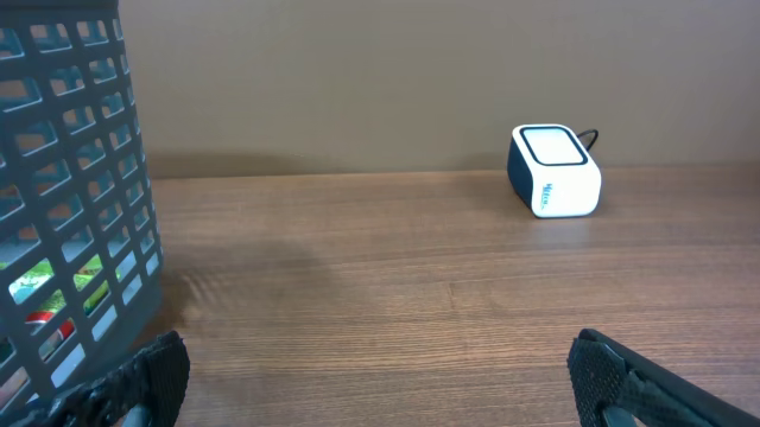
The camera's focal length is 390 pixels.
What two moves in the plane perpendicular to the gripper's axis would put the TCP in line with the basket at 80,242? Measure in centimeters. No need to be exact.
left 19, then down 5
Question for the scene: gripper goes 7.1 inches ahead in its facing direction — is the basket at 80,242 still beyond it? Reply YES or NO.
NO
